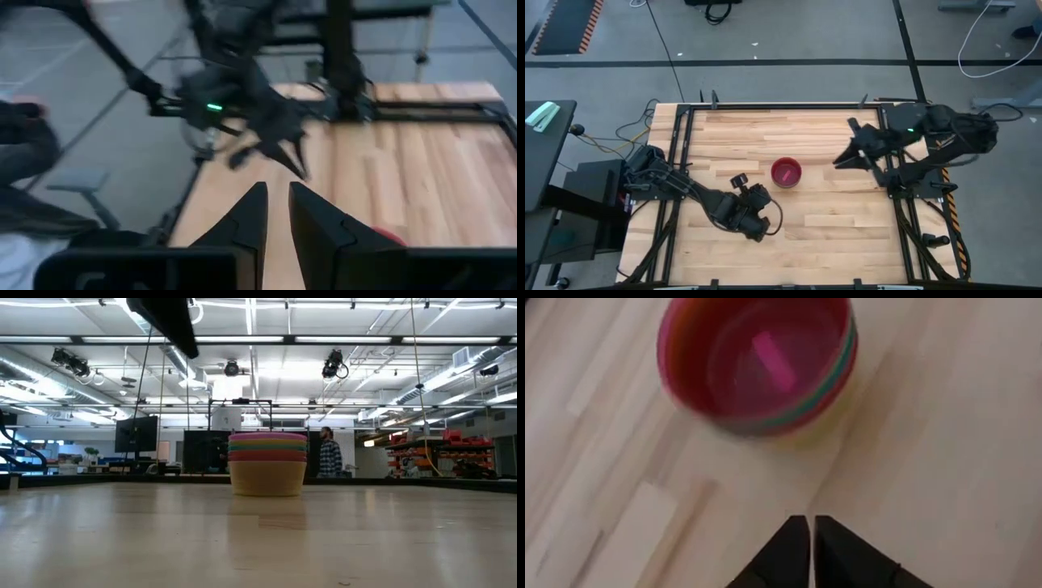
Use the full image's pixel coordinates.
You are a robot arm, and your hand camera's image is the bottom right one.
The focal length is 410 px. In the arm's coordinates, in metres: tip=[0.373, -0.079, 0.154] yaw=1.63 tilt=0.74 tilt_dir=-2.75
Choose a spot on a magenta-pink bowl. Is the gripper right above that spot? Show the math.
Magenta-pink bowl: pixel (763, 344)
Where the gripper would land: (868, 582)
Error right in the image ≈ -0.055 m
Error up in the image ≈ 0.156 m
Image right, in the arm's axes = (cos(yaw), sin(yaw)) = (cos(1.63), sin(1.63)) = (-0.059, 0.998)
Image up, in the arm's axes = (-sin(yaw), cos(yaw)) = (-0.998, -0.059)
Move = error right * image right + error up * image up = -0.055 * (-0.059, 0.998) + 0.156 * (-0.998, -0.059) = (-0.152, -0.064) m
Target = tip + move = (0.373, -0.079) + (-0.152, -0.064) = (0.221, -0.143) m
Distance to move = sqrt((-0.152)^2 + (-0.064)^2) = 0.165 m
Lined up (within 0.02 m)? 0.165 >= 0.02, so no
